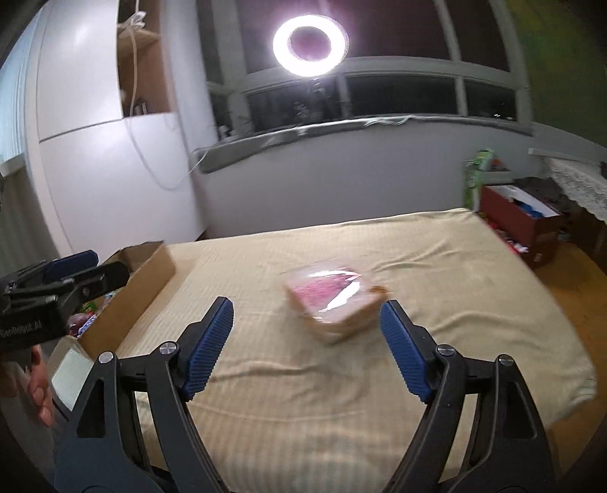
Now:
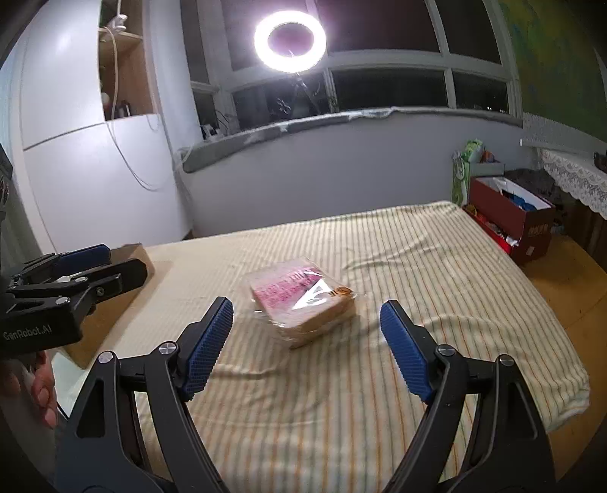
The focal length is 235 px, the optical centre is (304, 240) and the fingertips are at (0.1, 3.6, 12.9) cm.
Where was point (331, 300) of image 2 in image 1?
[368, 297]
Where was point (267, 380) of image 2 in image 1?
[307, 375]
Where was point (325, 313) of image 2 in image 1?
[363, 310]
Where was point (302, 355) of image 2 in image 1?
[342, 349]
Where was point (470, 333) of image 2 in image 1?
[490, 328]
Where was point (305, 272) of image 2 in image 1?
[340, 271]
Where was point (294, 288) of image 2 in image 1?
[332, 287]
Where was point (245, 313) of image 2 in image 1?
[279, 311]
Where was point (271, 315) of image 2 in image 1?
[312, 312]
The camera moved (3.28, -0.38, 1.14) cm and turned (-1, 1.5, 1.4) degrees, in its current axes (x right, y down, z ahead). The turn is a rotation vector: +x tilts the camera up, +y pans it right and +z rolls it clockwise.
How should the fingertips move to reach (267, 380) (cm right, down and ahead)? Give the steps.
In image 1: (307, 375)
Lens distortion: too large to triangulate
Depth by eye ≈ 17.3 cm
Right of the camera ≈ -3.2 cm
Down from the camera ≈ 12.0 cm
Offset = (right, down, depth) - fingertips = (-3.2, 12.0, 17.3) - (0.1, 3.6, 12.9) = (-3.3, 8.4, 4.4) cm
If I closed now, would that point be between the fingertips? no
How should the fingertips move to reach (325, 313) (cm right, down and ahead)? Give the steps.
In image 1: (363, 310)
Lens distortion: too large to triangulate
Depth by eye ≈ 19.7 cm
Right of the camera ≈ 1.8 cm
Down from the camera ≈ 6.4 cm
Offset = (right, down, depth) - fingertips = (1.8, 6.4, 19.7) - (0.1, 3.6, 12.9) = (1.7, 2.8, 6.8) cm
If I closed now, would that point be between the fingertips? no
